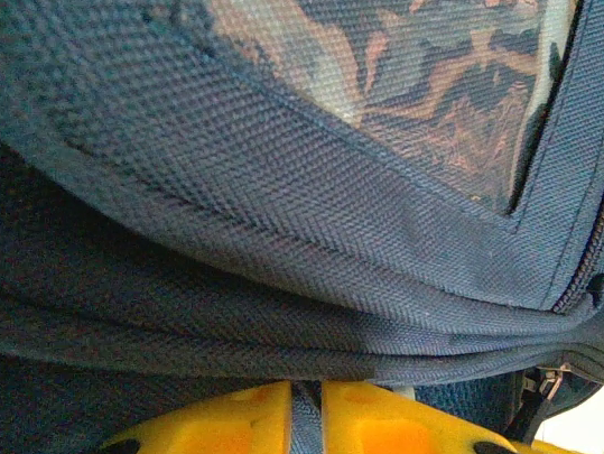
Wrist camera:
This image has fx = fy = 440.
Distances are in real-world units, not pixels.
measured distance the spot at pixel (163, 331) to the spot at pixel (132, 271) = 10 mm
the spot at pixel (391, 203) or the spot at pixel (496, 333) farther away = The spot at pixel (496, 333)
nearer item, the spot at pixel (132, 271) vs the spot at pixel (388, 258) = The spot at pixel (132, 271)
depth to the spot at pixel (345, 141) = 80 mm
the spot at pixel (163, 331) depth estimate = 67 mm
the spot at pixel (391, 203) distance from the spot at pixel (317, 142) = 21 mm
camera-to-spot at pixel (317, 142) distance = 75 mm
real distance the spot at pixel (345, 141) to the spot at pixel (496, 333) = 70 mm
